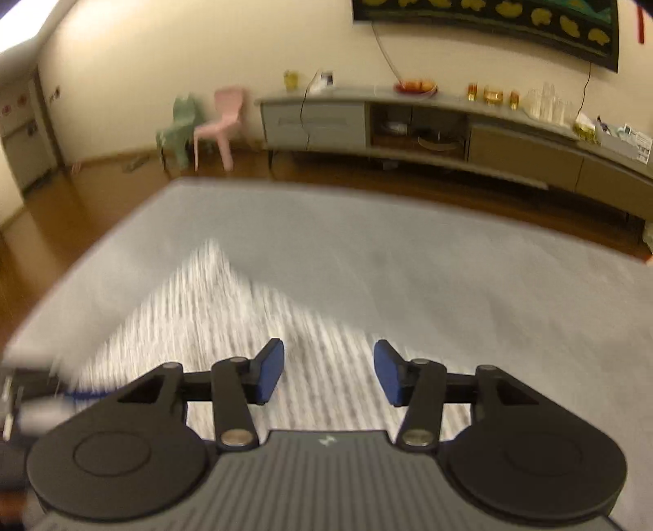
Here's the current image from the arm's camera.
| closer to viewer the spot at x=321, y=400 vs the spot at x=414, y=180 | spot at x=321, y=400 |
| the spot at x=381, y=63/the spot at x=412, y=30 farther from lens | spot at x=381, y=63 |
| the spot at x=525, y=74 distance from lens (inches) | 43.9 |
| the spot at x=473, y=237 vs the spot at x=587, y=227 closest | spot at x=473, y=237 |
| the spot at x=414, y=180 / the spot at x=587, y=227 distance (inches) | 41.4 |
